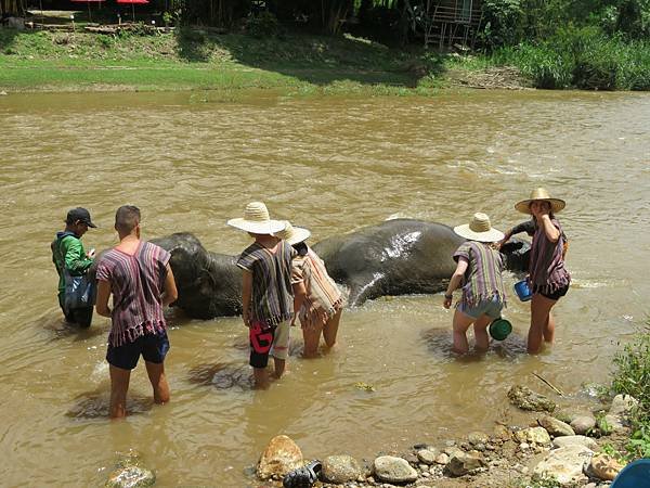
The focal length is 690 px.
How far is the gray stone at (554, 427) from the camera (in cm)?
466.4
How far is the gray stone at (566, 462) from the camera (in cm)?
399.4
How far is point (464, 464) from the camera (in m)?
4.148
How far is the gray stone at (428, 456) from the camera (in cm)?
439.5
